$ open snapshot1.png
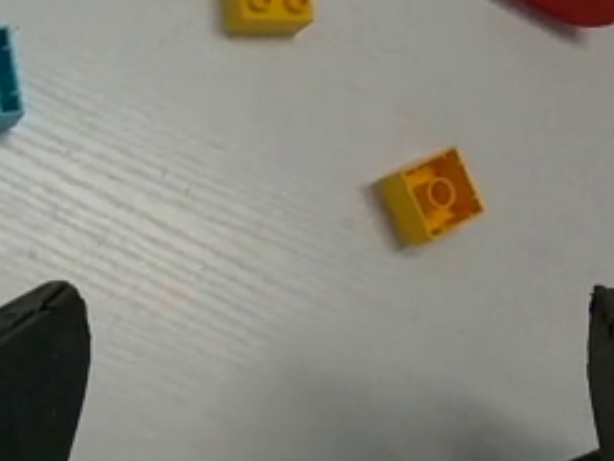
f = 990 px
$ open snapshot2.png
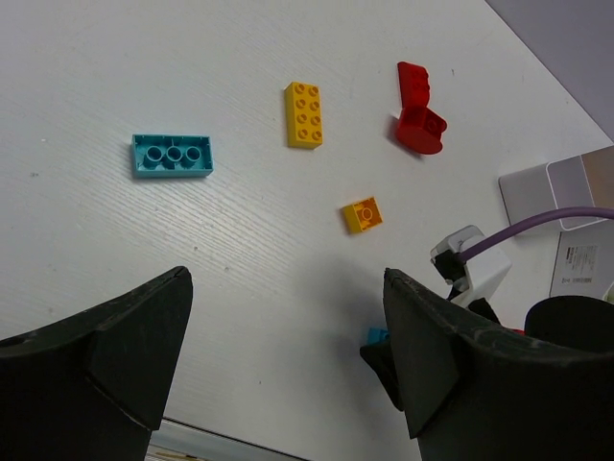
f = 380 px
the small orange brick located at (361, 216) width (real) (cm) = 3.9
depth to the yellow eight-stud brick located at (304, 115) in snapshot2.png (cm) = 38.3
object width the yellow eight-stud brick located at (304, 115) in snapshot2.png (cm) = 3.7
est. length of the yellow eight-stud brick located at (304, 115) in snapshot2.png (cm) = 6.8
